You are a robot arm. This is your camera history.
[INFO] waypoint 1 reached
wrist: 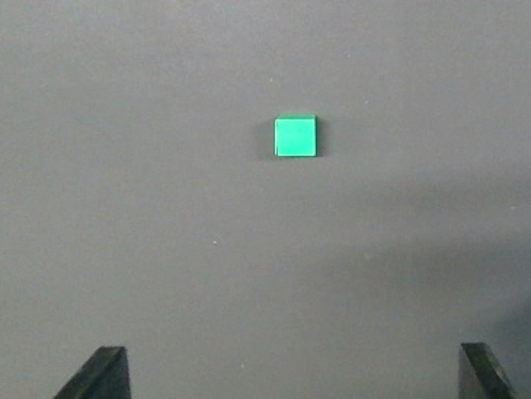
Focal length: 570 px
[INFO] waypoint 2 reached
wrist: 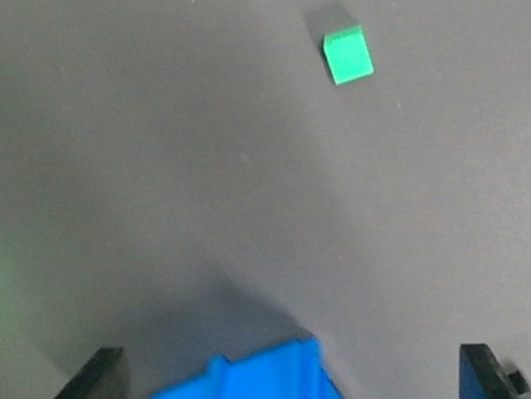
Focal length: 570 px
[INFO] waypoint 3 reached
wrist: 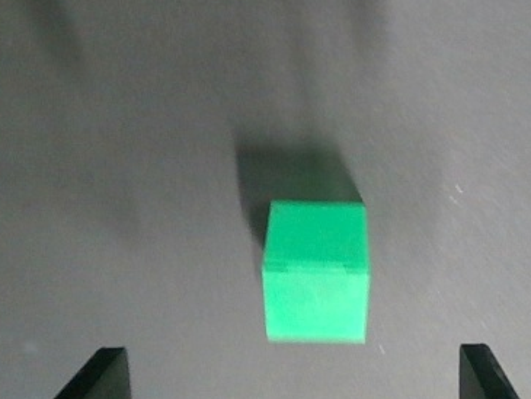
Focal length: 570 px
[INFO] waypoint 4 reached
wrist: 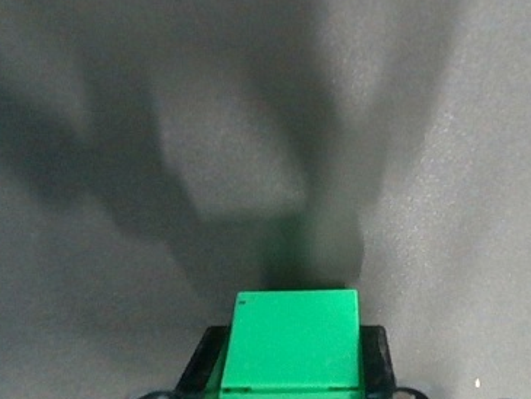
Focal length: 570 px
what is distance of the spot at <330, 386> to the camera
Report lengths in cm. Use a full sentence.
The spot at <330, 386> appears at a camera distance of 13.0 centimetres.
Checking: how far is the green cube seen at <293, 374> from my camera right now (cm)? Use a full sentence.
Looking through the camera, the green cube seen at <293, 374> is about 13.4 centimetres away.
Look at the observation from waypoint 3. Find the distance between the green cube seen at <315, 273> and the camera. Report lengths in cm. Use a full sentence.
As far as I can tell, the green cube seen at <315, 273> is 18.3 centimetres from the camera.
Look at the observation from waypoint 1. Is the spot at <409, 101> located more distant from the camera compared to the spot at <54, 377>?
No.
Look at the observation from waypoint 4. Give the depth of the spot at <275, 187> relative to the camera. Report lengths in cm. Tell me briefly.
The depth at the spot at <275, 187> is 15.4 centimetres.
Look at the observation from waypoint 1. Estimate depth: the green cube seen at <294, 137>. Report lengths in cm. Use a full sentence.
The range from the camera to the green cube seen at <294, 137> is 54.1 centimetres.
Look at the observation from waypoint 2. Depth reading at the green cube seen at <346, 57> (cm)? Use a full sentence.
From where the picture was taken, the green cube seen at <346, 57> is about 48.7 centimetres away.
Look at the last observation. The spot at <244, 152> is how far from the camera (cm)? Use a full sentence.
The spot at <244, 152> appears at a camera distance of 14.7 centimetres.
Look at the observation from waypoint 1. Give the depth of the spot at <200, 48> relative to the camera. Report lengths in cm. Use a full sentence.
The estimated depth of the spot at <200, 48> from the camera is 55.0 centimetres.
